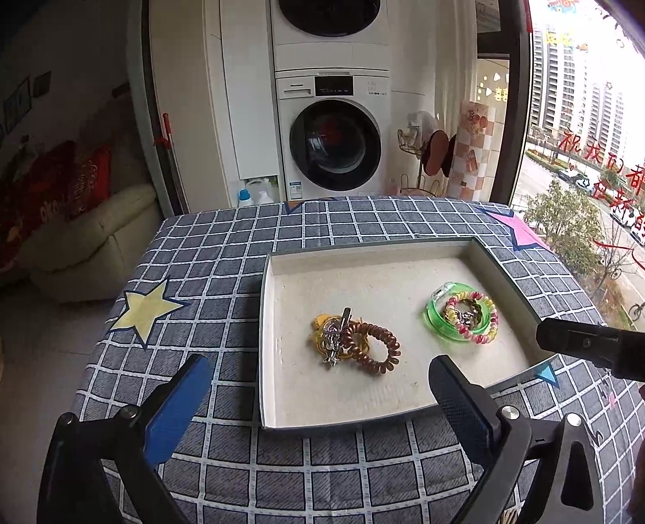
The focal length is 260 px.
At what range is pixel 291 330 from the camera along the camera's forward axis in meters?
0.261

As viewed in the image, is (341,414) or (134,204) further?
(134,204)

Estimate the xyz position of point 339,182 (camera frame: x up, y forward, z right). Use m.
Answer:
(0.421, 1.349, 0.090)

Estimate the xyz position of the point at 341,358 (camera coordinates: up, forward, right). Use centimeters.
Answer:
(-8.9, 23.0, 1.8)

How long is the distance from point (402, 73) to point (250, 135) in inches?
35.65

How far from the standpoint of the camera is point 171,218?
0.489 m

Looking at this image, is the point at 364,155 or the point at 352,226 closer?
the point at 352,226

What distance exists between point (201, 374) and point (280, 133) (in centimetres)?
140.9

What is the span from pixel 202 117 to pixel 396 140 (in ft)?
3.324

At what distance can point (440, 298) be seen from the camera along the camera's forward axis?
0.270m

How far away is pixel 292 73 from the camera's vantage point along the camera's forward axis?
1073 millimetres

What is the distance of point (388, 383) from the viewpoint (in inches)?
8.22

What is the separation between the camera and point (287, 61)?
1030mm

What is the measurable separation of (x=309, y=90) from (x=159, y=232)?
1099mm

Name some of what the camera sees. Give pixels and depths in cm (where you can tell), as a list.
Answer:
- multicoloured spiral tie (487, 318)
- shallow white tray (270, 313)
- brown spiral hair tie (376, 345)
- washing machine (336, 148): 125.9 cm
- cream sofa (88, 241)
- green bangle (438, 324)

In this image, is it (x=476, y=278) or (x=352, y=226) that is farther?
(x=352, y=226)

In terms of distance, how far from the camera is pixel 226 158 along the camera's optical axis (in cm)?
113.8

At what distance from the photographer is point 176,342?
25.1 cm
